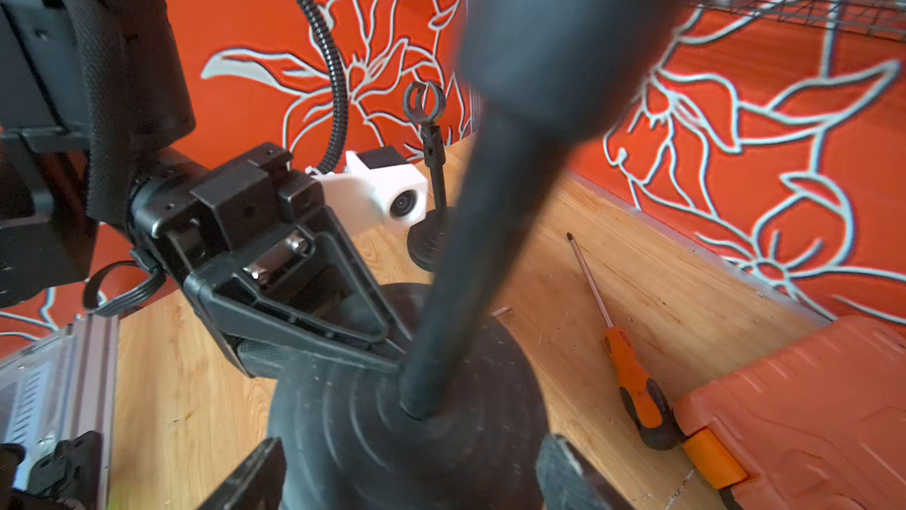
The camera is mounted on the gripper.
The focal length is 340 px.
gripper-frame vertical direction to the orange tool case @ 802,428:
down
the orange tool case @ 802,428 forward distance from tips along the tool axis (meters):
0.11
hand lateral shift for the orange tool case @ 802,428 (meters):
right by 0.29
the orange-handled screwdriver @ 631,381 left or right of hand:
right
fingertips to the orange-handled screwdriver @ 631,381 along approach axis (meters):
0.18
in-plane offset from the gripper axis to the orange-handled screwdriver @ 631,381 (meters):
right by 0.20; down by 0.15
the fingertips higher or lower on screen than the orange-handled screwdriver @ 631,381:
lower
